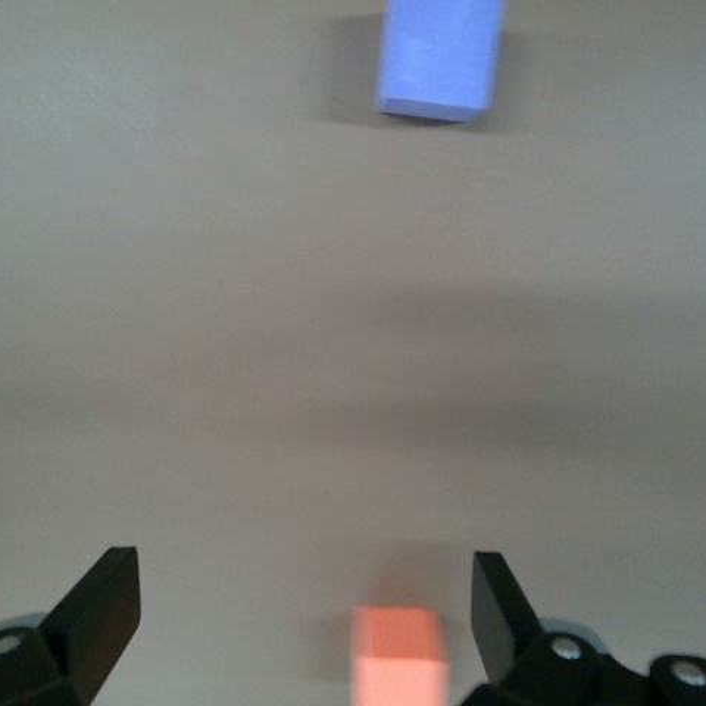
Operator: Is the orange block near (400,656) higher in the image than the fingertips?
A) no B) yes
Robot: A)
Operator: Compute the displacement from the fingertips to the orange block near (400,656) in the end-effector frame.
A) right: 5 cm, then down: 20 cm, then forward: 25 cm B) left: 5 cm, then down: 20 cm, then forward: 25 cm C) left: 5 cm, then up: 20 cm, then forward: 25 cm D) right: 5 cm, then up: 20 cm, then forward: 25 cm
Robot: A)
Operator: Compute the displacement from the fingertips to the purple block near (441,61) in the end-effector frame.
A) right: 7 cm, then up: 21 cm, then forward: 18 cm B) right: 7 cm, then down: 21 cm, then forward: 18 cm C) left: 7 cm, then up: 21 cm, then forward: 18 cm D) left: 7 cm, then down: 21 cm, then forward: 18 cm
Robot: A)
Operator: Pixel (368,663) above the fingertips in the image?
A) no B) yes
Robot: A)
